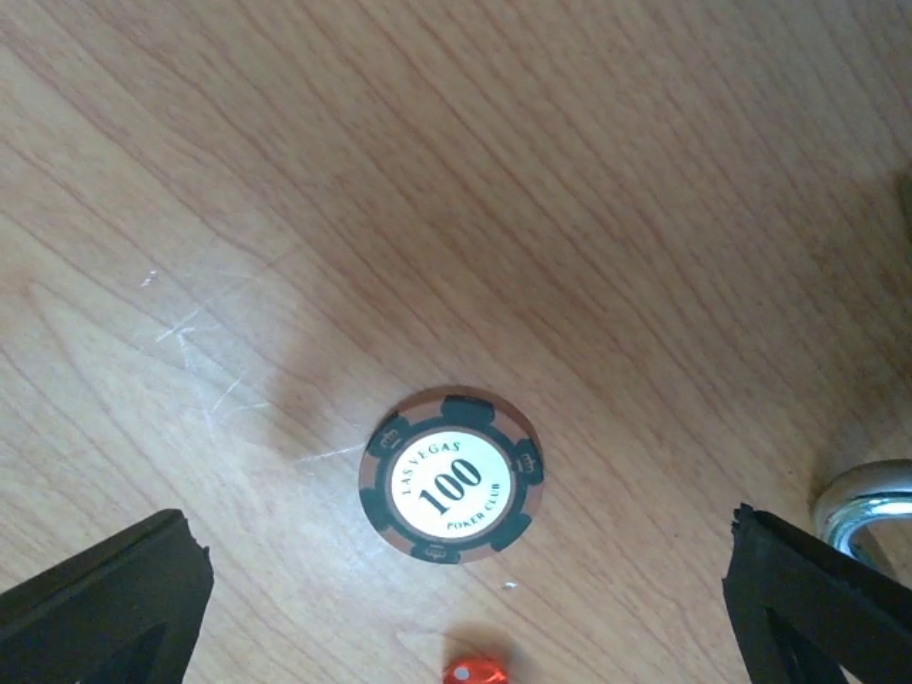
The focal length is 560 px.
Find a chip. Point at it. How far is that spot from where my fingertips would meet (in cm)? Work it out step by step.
Where the fingertips would meet: at (462, 539), depth ≈ 9.5 cm
Chip: at (451, 478), depth ≈ 12.0 cm
Forward = object depth - fingertip depth = 12.0 - 9.5 = 2.5 cm
Right of the fingertips ≈ -0.2 cm
Down from the fingertips ≈ -0.4 cm
Straight-line distance = sqrt(forward^2 + right^2 + down^2) = sqrt(2.5^2 + (-0.2)^2 + (-0.4)^2) = 2.5 cm
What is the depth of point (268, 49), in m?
0.100
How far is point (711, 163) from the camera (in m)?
0.106
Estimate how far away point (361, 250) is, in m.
0.109
